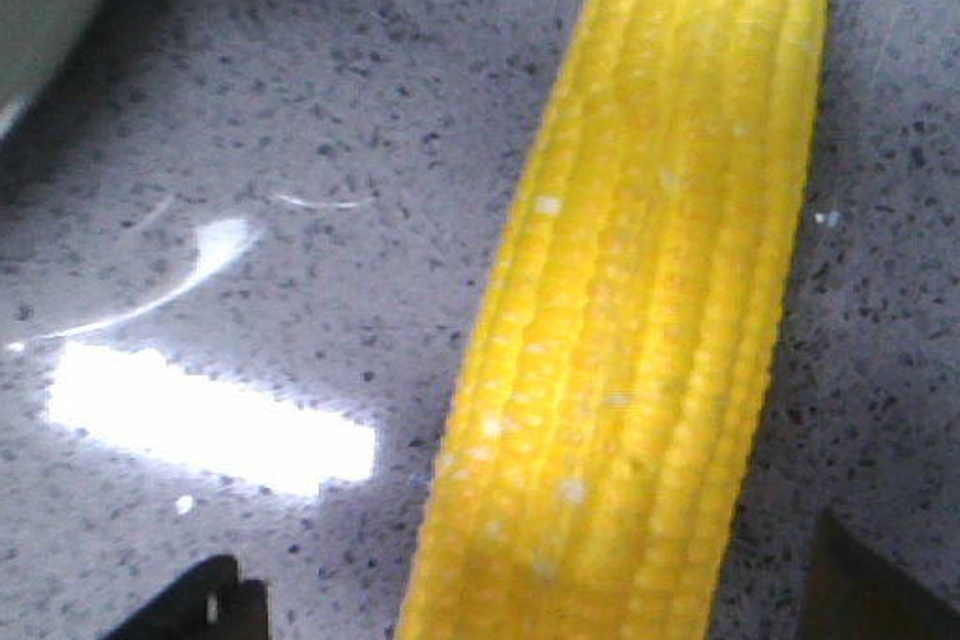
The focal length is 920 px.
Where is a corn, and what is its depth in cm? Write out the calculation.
Location: (589, 464)
Edges: (473, 334), (759, 401)
Apparent size = √((759 - 473)² + (401 - 334)²) = 294 px
True size ≈ 4.7 cm
Distance = focal length · true size / apparent size = 920 · 4.7 / 294 = 14.7 cm
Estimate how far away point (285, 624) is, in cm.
18.5
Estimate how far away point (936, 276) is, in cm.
18.0
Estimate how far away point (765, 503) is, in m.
0.18
